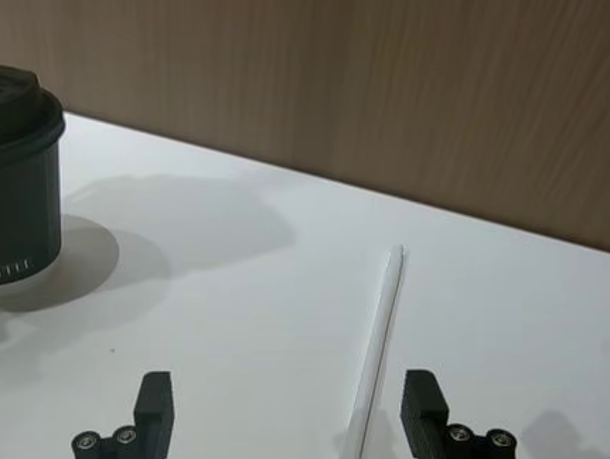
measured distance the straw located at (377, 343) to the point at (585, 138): 20 cm
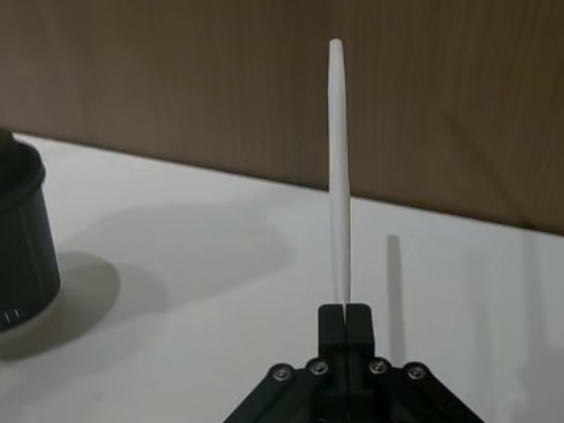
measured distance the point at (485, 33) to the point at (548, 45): 4 cm
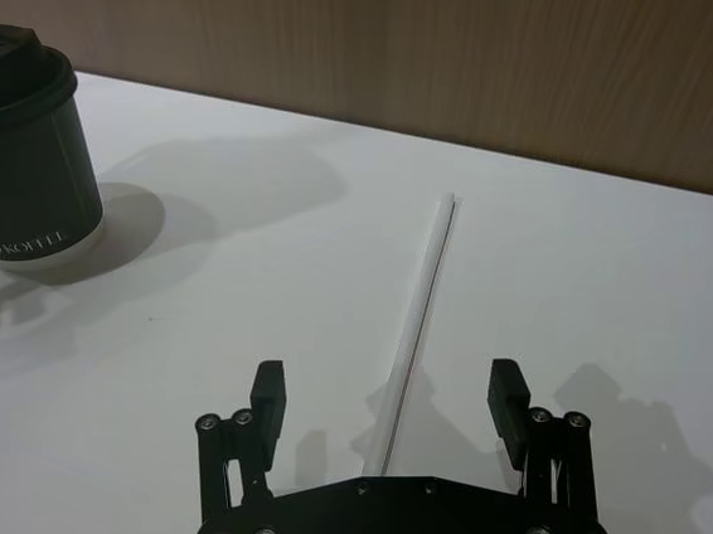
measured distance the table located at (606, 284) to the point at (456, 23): 19 cm
